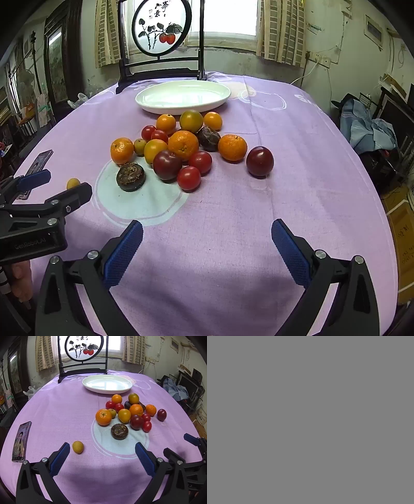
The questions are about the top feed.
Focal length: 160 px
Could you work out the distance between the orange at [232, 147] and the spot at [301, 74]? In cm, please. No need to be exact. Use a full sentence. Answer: distance from the orange at [232, 147] to the spot at [301, 74] is roughly 116 cm
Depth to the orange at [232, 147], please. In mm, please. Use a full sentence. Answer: The z-distance from the camera to the orange at [232, 147] is 223 mm.
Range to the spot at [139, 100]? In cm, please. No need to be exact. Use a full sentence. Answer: The distance from the camera to the spot at [139, 100] is 35 cm.
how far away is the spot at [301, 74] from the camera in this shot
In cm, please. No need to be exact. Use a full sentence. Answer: The spot at [301, 74] sits 85 cm from the camera.
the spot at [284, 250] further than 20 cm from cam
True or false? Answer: False.
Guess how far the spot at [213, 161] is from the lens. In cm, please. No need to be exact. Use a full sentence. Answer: From the viewpoint of this photo, the spot at [213, 161] is 24 cm away.
